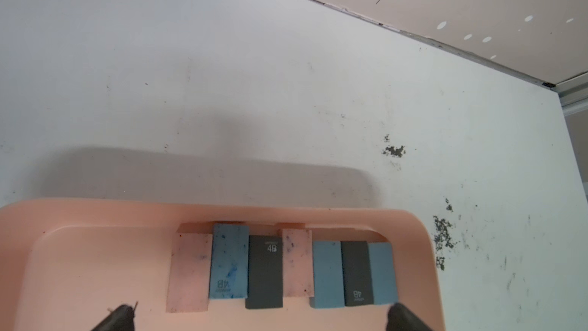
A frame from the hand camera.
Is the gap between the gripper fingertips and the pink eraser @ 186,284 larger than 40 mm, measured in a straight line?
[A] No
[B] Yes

B

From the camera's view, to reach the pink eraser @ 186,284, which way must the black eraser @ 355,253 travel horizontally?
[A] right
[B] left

B

